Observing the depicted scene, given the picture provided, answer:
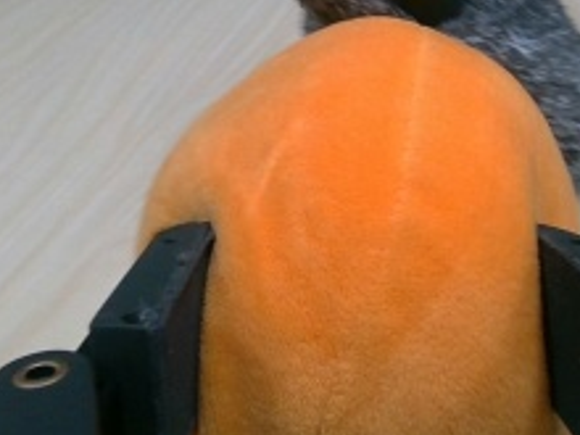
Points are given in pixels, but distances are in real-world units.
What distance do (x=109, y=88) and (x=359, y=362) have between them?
0.313m

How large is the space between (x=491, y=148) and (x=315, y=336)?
0.040 metres

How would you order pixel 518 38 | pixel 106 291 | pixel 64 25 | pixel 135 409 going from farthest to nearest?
pixel 64 25
pixel 106 291
pixel 518 38
pixel 135 409

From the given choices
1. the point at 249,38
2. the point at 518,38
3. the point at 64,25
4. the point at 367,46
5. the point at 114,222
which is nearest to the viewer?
the point at 367,46

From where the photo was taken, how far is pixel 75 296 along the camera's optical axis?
0.233m

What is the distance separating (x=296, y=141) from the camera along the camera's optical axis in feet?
0.291

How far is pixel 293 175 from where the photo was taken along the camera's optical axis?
0.086 m

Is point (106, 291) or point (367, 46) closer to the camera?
point (367, 46)

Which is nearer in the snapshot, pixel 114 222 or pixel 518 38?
pixel 518 38

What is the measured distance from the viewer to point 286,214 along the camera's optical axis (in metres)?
0.084

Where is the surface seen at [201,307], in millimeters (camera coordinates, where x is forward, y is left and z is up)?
(86, 13, -13)

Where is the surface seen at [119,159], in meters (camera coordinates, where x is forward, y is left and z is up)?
(0.296, 0.086, 0.029)

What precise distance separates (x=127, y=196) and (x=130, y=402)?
0.215 m

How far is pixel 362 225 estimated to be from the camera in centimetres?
8.1

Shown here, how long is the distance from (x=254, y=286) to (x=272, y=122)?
2.7 cm

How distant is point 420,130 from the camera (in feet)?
0.286

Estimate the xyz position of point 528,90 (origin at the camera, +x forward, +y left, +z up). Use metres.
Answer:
(0.166, -0.070, 0.037)

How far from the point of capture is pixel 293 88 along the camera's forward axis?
96 mm

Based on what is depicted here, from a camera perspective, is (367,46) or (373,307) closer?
(373,307)

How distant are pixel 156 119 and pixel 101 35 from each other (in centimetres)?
12.7

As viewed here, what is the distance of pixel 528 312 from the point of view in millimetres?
83

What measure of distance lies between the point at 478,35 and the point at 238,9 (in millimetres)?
271

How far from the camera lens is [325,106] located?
0.299 ft
